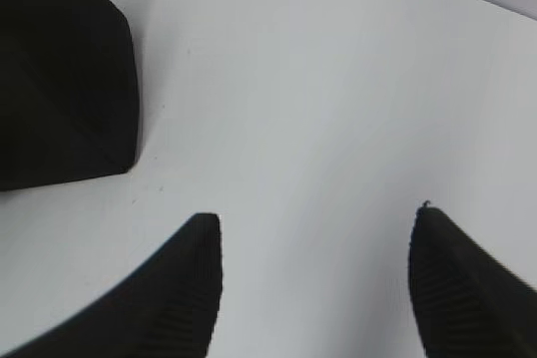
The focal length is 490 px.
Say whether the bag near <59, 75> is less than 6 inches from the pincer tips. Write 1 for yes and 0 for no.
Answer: 0
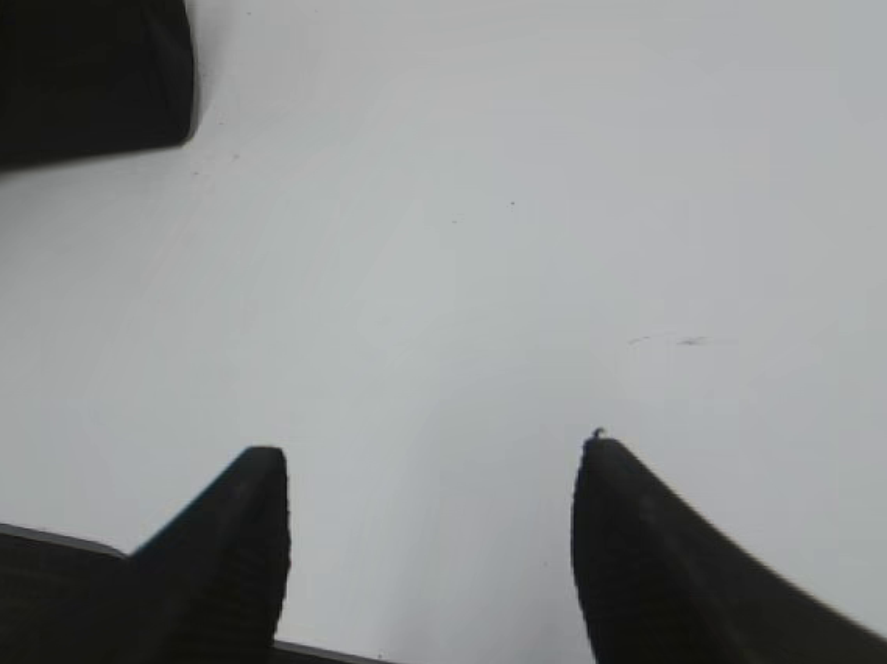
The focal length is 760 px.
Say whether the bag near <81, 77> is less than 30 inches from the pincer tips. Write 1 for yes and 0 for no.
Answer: 1
